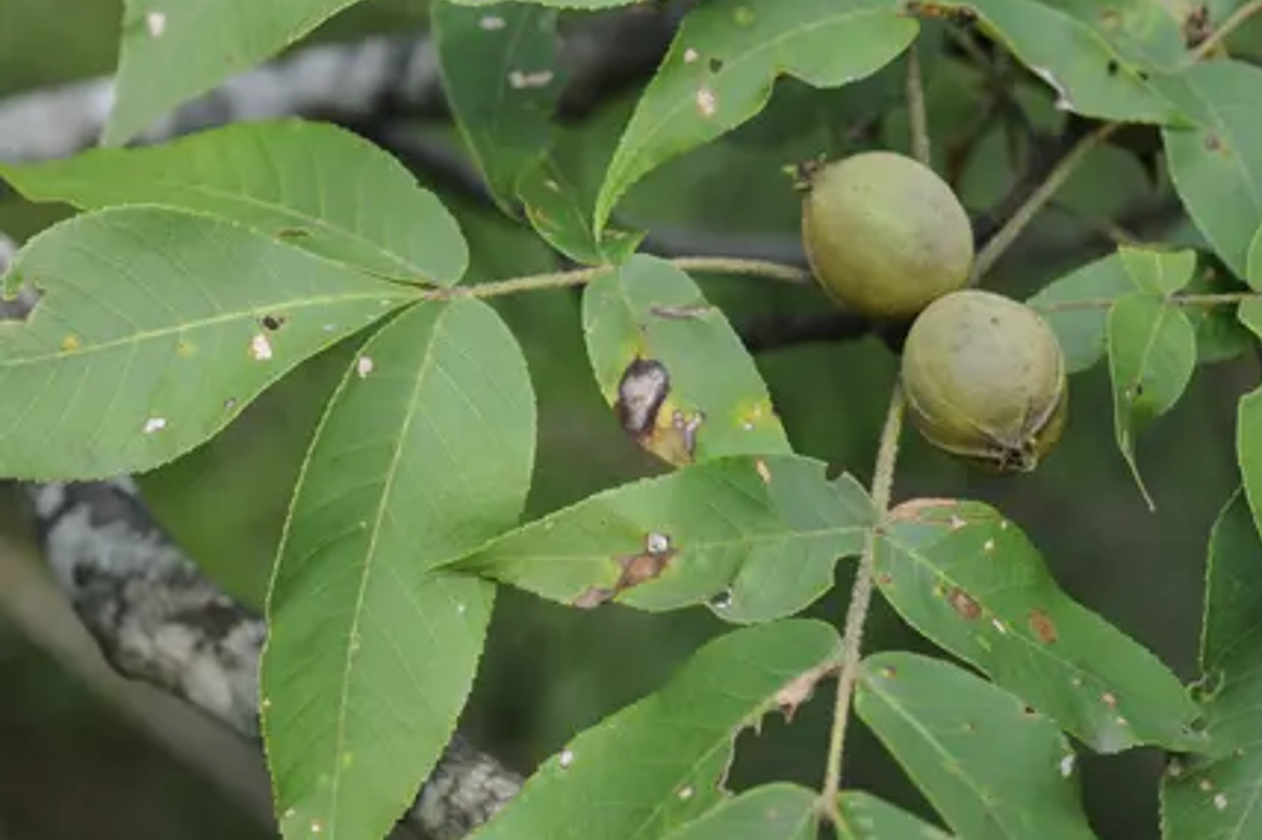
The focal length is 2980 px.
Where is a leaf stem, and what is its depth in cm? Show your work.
Position in the image: (862, 599)
Edge pixels: (827, 814), (897, 381)
Apparent size = √((897 - 827)² + (814 - 381)²) = 439 px
Real size ≈ 6.2 cm
Distance from the camera = focal length × real size / apparent size = 2980 × 6.2 / 439 = 42.1 cm
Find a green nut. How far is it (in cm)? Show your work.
Position in the image: (986, 381)
Edge pixels: (939, 302), (1036, 464)
Apparent size = √((1036 - 939)² + (464 - 302)²) = 189 px
Real size ≈ 2.8 cm
Distance from the camera = focal length × real size / apparent size = 2980 × 2.8 / 189 = 44.1 cm
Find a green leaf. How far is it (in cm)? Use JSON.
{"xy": [387, 585], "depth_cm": 41.8}
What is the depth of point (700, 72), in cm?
44.2
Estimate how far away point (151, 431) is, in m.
0.423
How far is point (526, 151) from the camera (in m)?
0.512
